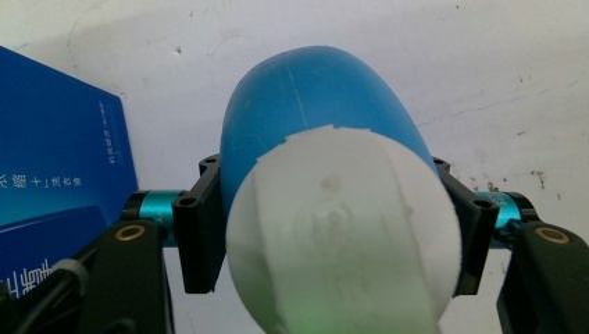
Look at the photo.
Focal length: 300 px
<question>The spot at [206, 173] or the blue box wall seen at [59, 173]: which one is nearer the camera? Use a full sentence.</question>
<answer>Between the spot at [206, 173] and the blue box wall seen at [59, 173], the one that comes first in depth is the spot at [206, 173].</answer>
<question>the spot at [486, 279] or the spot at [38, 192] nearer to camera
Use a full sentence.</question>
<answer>Between the spot at [486, 279] and the spot at [38, 192], the one more in the foreground is the spot at [38, 192].</answer>
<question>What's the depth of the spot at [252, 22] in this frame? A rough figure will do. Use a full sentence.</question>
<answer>From the look of it, the spot at [252, 22] is 242 millimetres from the camera.</answer>
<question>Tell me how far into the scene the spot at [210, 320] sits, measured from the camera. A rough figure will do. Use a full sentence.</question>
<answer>The scene depth at the spot at [210, 320] is 236 millimetres.</answer>
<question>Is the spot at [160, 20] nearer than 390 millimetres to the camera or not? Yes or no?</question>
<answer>yes</answer>
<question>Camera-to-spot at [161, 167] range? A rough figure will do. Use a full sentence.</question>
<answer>Along the camera's viewing axis, the spot at [161, 167] is 245 millimetres out.</answer>
